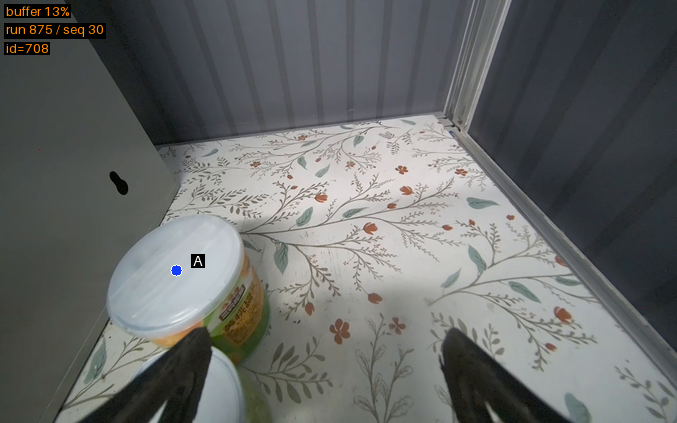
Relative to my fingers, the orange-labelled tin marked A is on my left.
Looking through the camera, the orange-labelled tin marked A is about 14.0 cm away.
